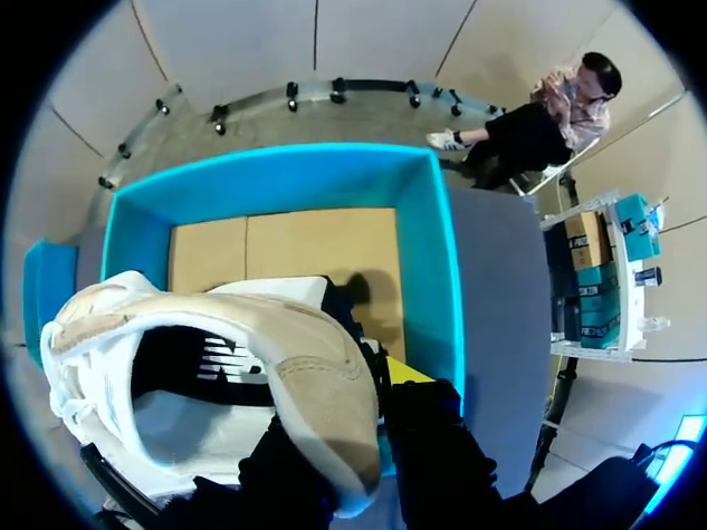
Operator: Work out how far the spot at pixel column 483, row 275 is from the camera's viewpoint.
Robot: About 33.3 centimetres
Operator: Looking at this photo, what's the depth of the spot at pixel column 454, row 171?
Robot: About 125.2 centimetres
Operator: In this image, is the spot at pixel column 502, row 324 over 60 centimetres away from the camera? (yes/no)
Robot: No
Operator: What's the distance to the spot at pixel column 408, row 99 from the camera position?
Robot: About 134.7 centimetres
